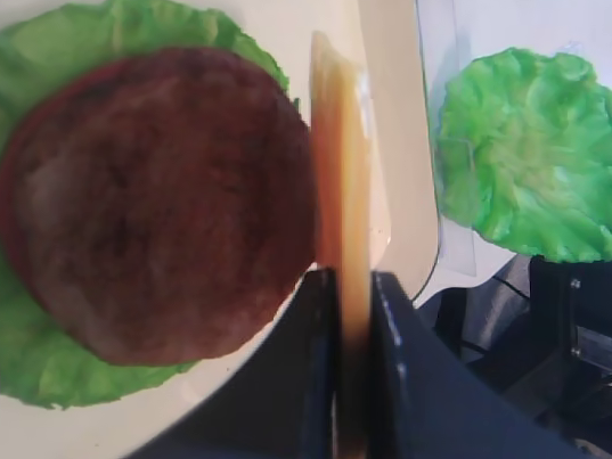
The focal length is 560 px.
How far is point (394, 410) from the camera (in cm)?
6.9
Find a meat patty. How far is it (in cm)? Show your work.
Location: (154, 189)
Opposite edges: (34, 296), (300, 118)
Size in pixels = sqrt((300 - 34)^2 + (296 - 118)^2) = 320 px
True size ≈ 8.3 cm
Depth = focal length * true size / size in pixels = 560 * 8.3 / 320 = 14.5 cm
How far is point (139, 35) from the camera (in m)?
0.15
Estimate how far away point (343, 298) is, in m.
0.09
